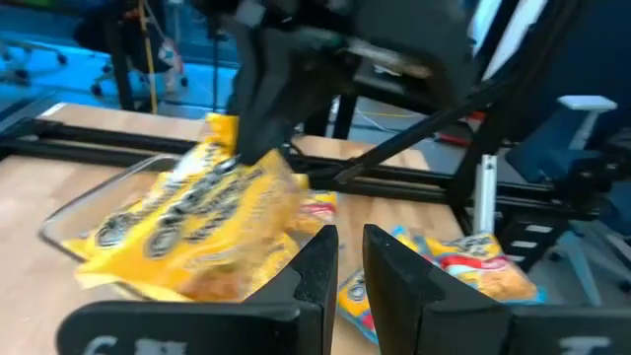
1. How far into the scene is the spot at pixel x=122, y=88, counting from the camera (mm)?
1977 millimeters from the camera.
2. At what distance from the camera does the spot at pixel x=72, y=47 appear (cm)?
That's 294.8 centimeters.
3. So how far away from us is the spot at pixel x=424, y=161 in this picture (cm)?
The camera is 66.8 centimeters from the spot at pixel x=424, y=161.
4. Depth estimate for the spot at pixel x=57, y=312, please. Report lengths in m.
Maybe 0.318 meters.
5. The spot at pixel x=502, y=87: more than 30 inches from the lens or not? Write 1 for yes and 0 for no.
0
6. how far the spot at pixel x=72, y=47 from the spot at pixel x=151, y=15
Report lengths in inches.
It comes to 65.3 inches.
